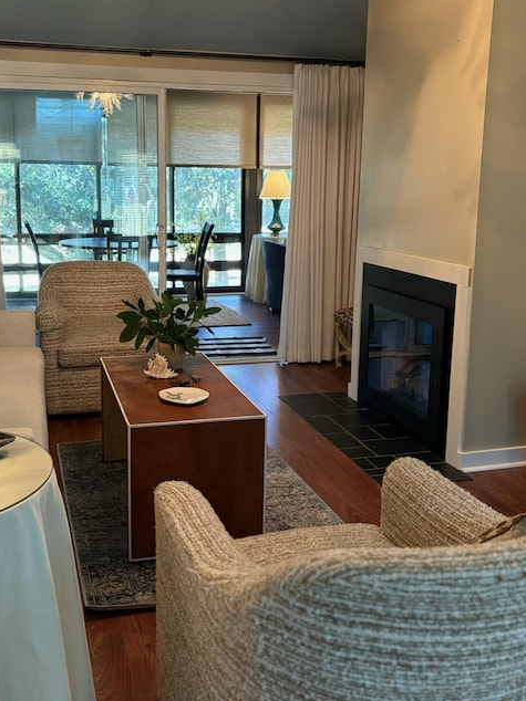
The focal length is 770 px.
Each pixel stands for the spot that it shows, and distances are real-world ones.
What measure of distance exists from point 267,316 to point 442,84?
14.1ft

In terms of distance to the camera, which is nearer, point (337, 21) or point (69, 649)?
point (69, 649)

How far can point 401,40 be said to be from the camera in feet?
13.8

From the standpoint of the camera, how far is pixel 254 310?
8345 mm

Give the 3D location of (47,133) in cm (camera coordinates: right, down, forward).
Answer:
(-160, -161, 553)

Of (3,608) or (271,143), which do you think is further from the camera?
(271,143)

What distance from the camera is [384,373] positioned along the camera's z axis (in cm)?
468

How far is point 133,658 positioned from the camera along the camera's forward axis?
235 centimetres

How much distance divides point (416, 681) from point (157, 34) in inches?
200

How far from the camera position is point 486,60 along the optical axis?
351cm

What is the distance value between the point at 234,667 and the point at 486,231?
2827 mm

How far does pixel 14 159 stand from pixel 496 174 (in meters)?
3.53

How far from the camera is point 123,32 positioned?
5.23 metres

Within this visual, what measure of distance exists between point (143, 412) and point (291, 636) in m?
1.81

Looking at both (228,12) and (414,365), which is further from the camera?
(228,12)

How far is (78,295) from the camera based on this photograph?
16.4 ft

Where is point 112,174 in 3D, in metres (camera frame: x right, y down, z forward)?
(-1.15, -1.35, 5.74)

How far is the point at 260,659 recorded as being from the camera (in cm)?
123

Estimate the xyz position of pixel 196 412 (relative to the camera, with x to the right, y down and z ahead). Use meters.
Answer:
(-0.25, 0.24, 2.92)

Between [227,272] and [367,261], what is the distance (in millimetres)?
4937

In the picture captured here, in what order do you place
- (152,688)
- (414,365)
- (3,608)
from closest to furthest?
(3,608), (152,688), (414,365)

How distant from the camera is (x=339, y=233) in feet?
20.1

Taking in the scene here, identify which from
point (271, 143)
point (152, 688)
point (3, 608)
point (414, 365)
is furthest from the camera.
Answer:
point (271, 143)
